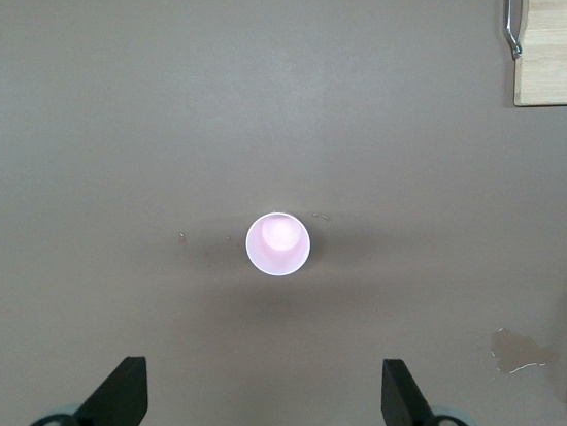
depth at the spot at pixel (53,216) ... 561 millimeters
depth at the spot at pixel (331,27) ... 513 millimeters
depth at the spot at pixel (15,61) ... 531 millimeters
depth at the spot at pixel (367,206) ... 546 millimeters
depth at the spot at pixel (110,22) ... 521 millimeters
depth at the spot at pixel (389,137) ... 532 millimeters
